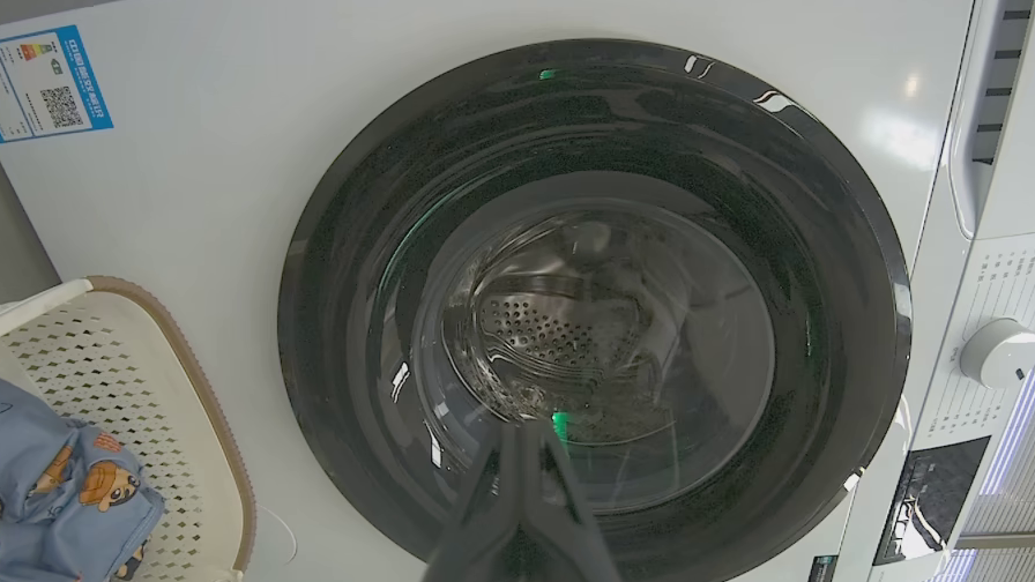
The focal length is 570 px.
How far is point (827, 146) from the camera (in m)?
0.314
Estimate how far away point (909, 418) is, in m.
0.450
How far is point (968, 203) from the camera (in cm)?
35.9
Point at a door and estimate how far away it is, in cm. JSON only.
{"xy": [352, 281], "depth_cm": 38.2}
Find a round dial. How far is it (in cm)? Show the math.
Pixel: (999, 351)
Opposite edges: (981, 382), (1020, 323)
Span in the image = √((1020 − 981)² + (382 − 323)²) = 71 px
True span ≈ 5.1 cm
Depth = focal length × true span / span in the image = 570 × 5.1 / 71 = 40.9 cm
